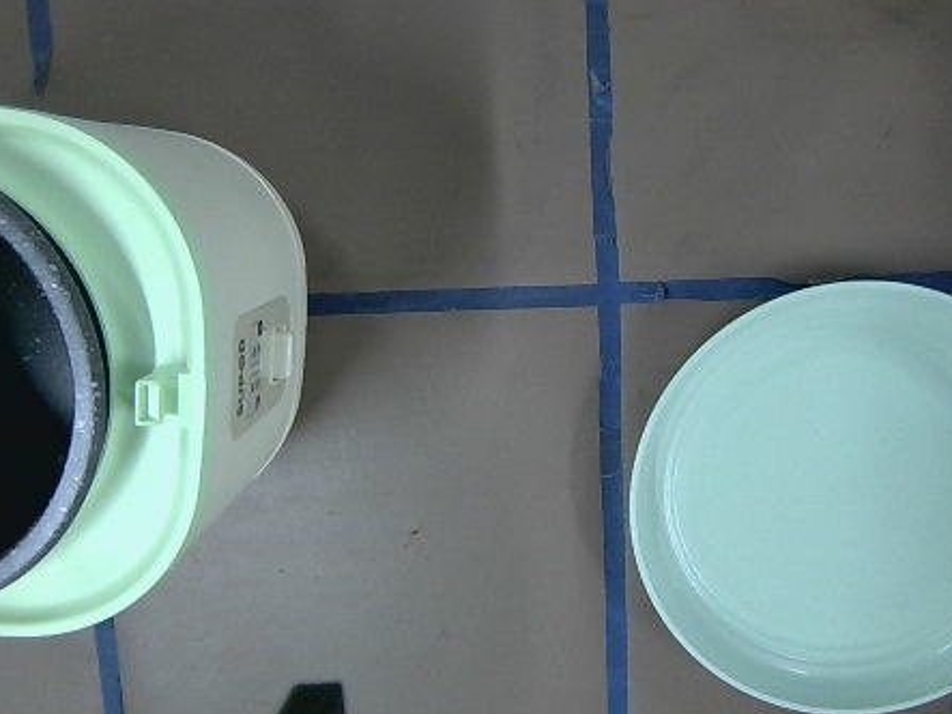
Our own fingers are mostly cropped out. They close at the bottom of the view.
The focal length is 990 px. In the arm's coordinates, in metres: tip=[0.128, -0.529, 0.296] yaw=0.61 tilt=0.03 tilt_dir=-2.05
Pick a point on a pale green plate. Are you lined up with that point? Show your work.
Pale green plate: pixel (856, 495)
Going straight down, the gripper lands at: (615, 394)
Offset right in the picture ≈ 0.110 m
Offset up in the picture ≈ -0.048 m
Picture right, in the arm's axes = (cos(yaw), sin(yaw)) = (cos(0.61), sin(0.61)) = (0.820, 0.573)
Picture up, in the arm's axes = (-sin(yaw), cos(yaw)) = (-0.573, 0.820)
Move = offset right * picture right + offset up * picture up = 0.110 * (0.820, 0.573) + (-0.048) * (-0.573, 0.820) = (0.118, 0.024) m
New position = tip + move = (0.128, -0.529) + (0.118, 0.024) = (0.246, -0.505) m
Length of the move = sqrt(0.118^2 + 0.024^2) = 0.120 m
Lined up (within 0.02 m)? 0.120 >= 0.02, so no
